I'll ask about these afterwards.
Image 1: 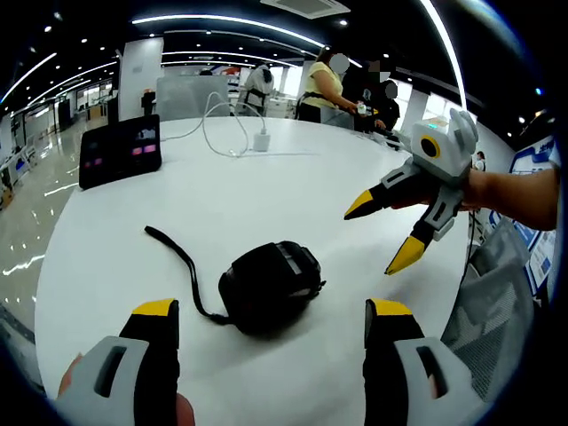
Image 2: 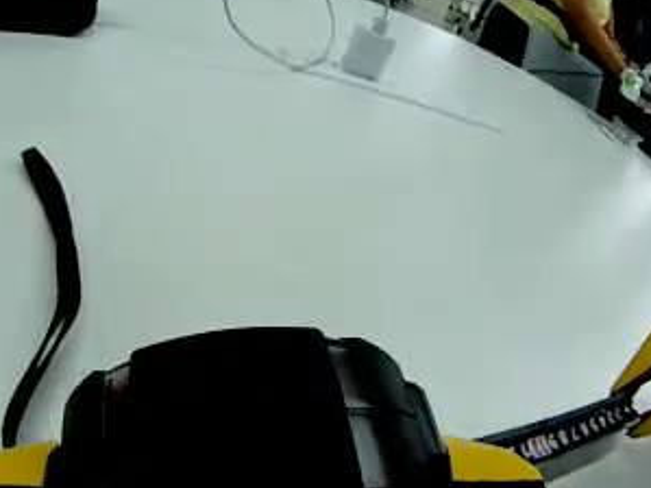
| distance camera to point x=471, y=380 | 9 inches |
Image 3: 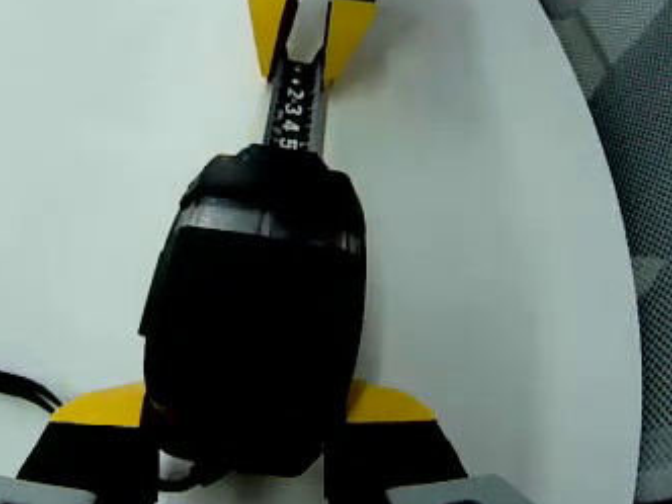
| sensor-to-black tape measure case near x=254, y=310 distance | 3 inches |
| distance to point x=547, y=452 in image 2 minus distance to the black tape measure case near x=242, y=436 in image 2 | 4 inches |
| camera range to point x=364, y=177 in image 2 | 13 inches |
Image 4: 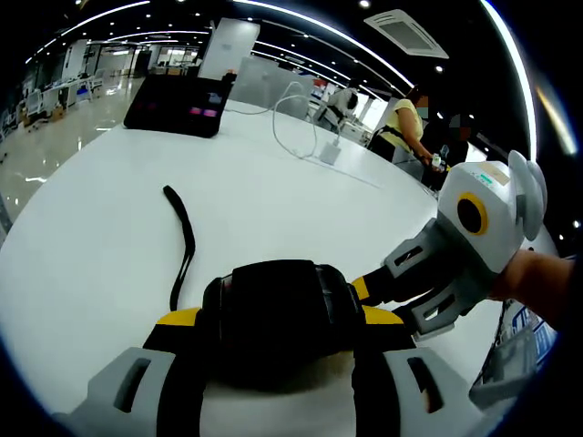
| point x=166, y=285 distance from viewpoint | 5 inches |
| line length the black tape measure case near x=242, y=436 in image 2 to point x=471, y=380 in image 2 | 7 inches |
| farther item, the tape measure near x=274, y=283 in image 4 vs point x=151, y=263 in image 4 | point x=151, y=263 in image 4 |
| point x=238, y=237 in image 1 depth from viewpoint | 10 inches |
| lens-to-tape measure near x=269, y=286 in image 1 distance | 5 inches |
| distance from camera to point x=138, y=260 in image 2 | 8 inches |
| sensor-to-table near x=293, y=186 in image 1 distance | 16 inches |
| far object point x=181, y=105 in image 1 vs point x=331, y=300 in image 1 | point x=181, y=105 in image 1 |
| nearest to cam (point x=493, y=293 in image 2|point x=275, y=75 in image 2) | point x=493, y=293 in image 2 |
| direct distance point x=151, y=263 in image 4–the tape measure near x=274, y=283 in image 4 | 5 inches |
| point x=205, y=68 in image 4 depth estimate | 122 inches |
